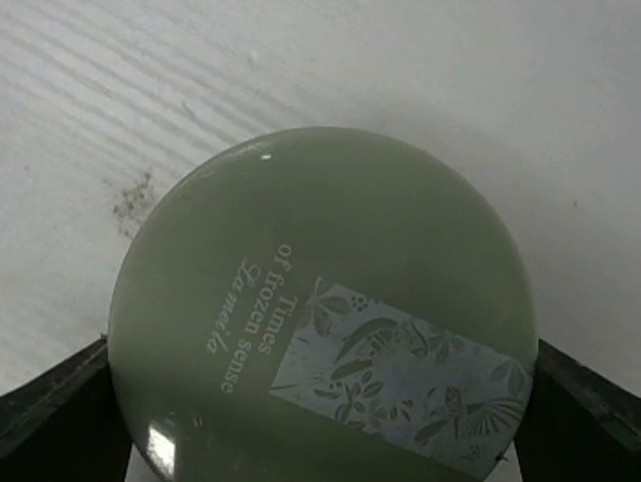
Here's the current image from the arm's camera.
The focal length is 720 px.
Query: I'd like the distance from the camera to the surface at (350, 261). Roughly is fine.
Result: 123 millimeters
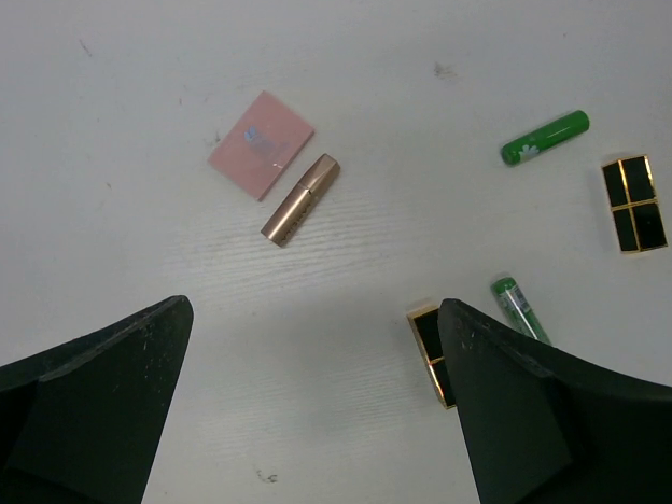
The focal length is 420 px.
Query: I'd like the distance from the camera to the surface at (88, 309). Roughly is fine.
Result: 331 millimeters
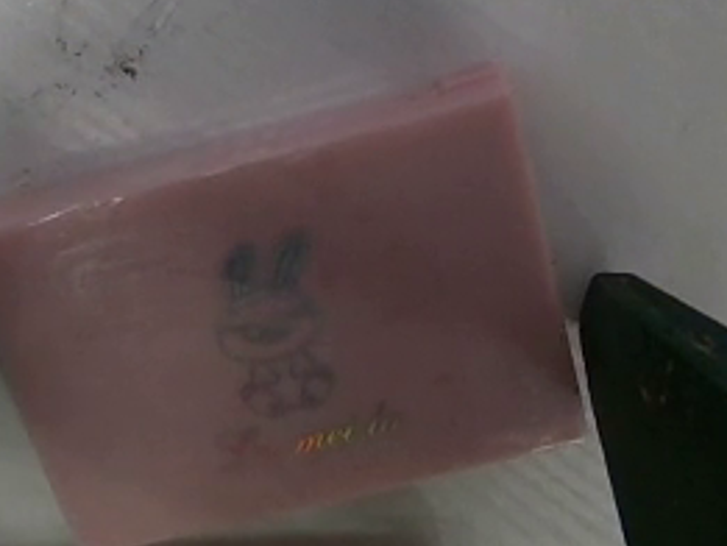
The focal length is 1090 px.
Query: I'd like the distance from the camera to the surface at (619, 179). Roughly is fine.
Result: 145 millimeters
